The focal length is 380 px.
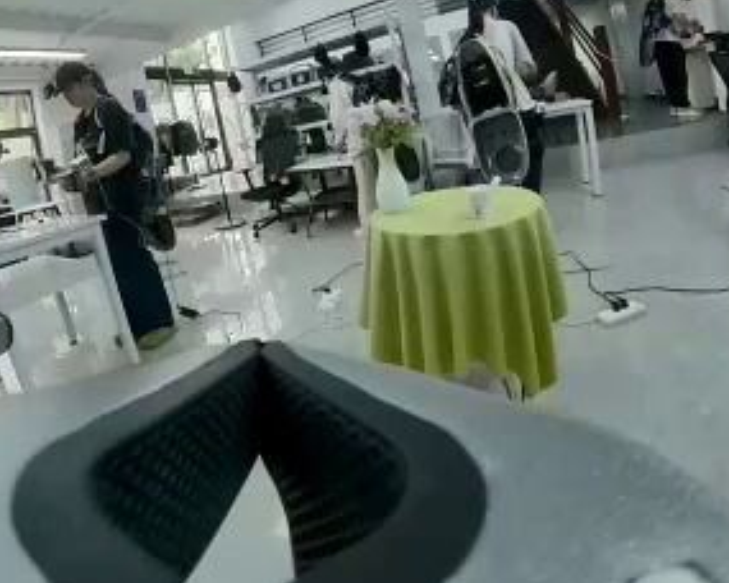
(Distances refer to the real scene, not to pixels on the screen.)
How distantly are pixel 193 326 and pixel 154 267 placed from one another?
1.312 feet

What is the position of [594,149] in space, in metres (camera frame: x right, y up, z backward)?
(1.807, 0.946, -2.767)

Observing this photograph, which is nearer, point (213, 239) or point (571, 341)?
point (571, 341)

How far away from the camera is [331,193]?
366.5cm

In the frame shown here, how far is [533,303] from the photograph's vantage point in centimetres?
102.6

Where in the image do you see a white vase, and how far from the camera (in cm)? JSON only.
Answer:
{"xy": [392, 172], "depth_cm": 113.3}

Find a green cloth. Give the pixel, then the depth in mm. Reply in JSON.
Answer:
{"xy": [466, 279], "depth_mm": 986}

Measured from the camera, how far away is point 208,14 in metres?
3.616

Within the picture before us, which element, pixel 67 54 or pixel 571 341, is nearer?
pixel 571 341

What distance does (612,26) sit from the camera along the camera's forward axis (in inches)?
162.71

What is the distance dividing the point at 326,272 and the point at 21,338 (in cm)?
205.0

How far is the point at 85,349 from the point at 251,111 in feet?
10.160

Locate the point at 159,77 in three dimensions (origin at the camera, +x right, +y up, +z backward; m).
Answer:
(-2.428, 2.489, -3.710)

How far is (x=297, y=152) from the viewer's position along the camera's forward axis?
3.665 meters

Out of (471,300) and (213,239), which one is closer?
(471,300)

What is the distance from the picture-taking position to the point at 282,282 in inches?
100.07

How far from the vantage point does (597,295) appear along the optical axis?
1.766 meters

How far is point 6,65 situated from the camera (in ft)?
9.734

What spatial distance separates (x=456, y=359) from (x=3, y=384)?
6.965 ft
